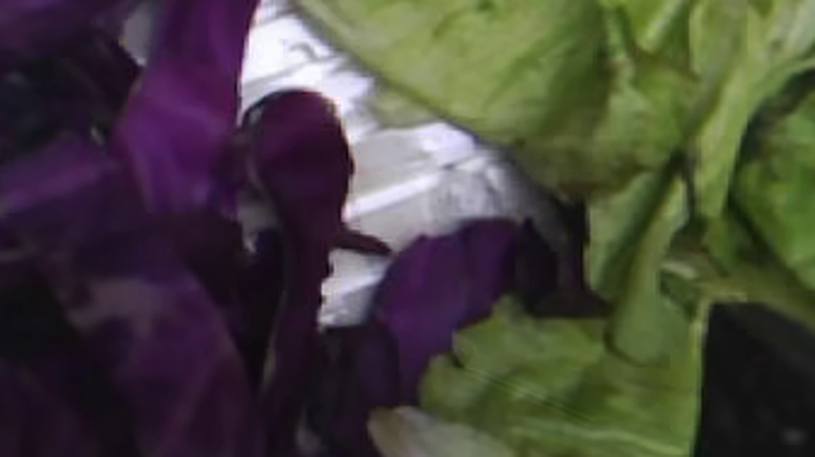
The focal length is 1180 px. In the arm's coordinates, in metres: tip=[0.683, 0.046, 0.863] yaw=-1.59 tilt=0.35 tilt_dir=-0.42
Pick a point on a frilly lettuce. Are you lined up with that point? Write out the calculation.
Frilly lettuce: pixel (721, 100)
Going straight down, the gripper lands at: (242, 301)
Offset right in the picture ≈ 0.065 m
Offset up in the picture ≈ 0.027 m
Picture right, in the arm's axes = (cos(yaw), sin(yaw)) = (cos(-1.59), sin(-1.59)) = (-0.019, -1.000)
Picture up, in the arm's axes = (-sin(yaw), cos(yaw)) = (1.000, -0.019)
Move = offset right * picture right + offset up * picture up = 0.065 * (-0.019, -1.000) + 0.027 * (1.000, -0.019) = (0.026, -0.066) m
Target = tip + move = (0.683, 0.046) + (0.026, -0.066) = (0.709, -0.020) m
Length of the move = sqrt(0.026^2 + (-0.066)^2) = 0.071 m
Lined up (within 0.02 m)? 0.071 >= 0.02, so no
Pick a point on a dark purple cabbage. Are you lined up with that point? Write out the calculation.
Dark purple cabbage: pixel (114, 390)
Going straight down, the gripper lands at: (242, 301)
Offset right in the picture ≈ -0.018 m
Offset up in the picture ≈ -0.009 m
Picture right, in the arm's axes = (cos(yaw), sin(yaw)) = (cos(-1.59), sin(-1.59)) = (-0.019, -1.000)
Picture up, in the arm's axes = (-sin(yaw), cos(yaw)) = (1.000, -0.019)
Move = offset right * picture right + offset up * picture up = -0.018 * (-0.019, -1.000) + (-0.009) * (1.000, -0.019) = (-0.009, 0.018) m
Target = tip + move = (0.683, 0.046) + (-0.009, 0.018) = (0.674, 0.064) m
Length of the move = sqrt((-0.009)^2 + 0.018^2) = 0.02012 m
Lined up (within 0.02 m)? 0.02012 >= 0.02, so no
